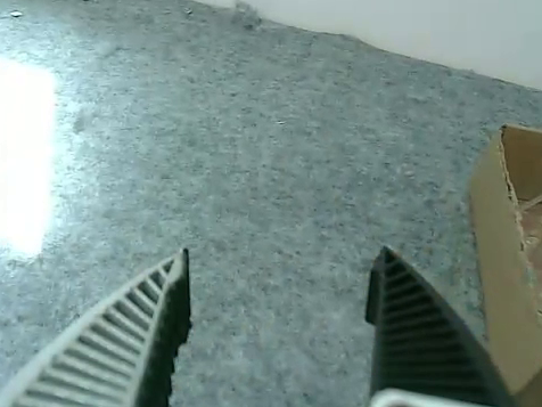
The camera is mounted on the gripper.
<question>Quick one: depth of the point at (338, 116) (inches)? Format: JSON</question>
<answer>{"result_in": 13}</answer>
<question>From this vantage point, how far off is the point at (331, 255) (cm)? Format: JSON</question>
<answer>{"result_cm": 27}</answer>
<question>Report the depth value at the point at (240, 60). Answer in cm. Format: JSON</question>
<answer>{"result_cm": 37}</answer>
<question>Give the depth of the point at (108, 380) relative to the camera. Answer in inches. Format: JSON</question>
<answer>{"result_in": 3}</answer>
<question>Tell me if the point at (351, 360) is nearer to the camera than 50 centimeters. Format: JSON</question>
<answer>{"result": true}</answer>
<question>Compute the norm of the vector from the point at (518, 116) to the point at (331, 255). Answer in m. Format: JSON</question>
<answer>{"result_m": 0.18}</answer>
